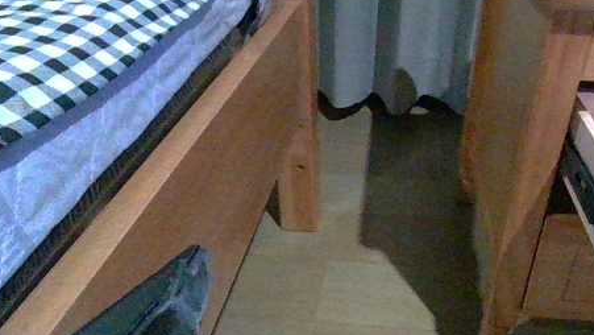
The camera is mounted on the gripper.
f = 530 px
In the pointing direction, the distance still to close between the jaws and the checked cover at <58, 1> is 25 centimeters.
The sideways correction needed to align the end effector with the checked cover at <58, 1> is 20 centimeters to the left.
